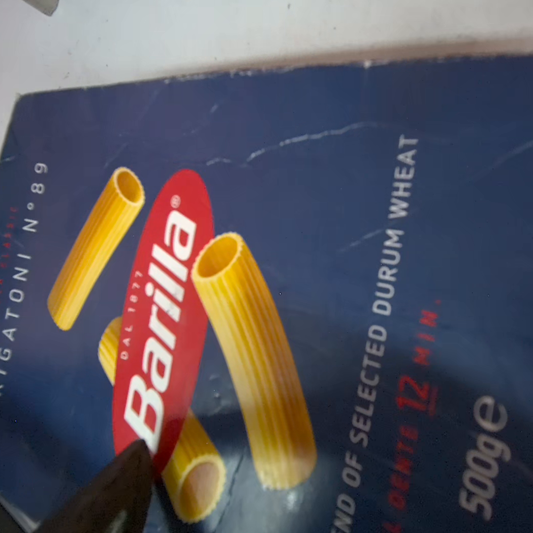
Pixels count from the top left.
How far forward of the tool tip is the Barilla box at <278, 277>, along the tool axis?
about 0.5 inches
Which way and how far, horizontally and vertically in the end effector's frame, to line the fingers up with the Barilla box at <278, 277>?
left: 0.2 inches, then up: 1.8 inches
